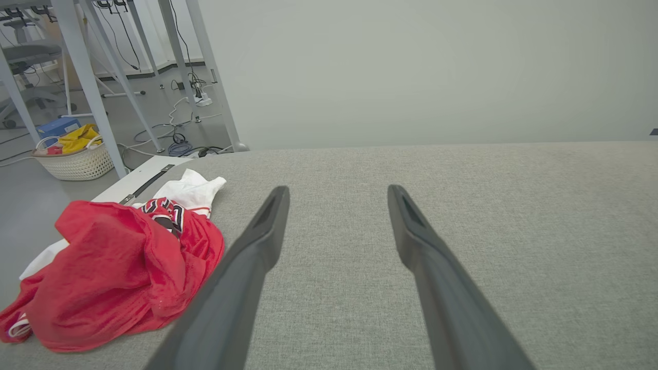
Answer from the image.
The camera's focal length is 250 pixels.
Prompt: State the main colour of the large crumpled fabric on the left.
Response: Bright red

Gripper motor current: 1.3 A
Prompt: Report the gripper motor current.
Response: The gripper motor current is 1.3 A.

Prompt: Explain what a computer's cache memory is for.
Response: Cache memory keeps frequently used data close to the processor so it can be accessed quickly.

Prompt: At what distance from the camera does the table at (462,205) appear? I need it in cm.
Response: I'd estimate 30.9 centimetres.

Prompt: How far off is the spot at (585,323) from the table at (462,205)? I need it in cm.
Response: approx 15.1 centimetres

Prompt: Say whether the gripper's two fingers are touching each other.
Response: No, they're apart.

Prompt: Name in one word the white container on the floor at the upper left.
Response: Basket

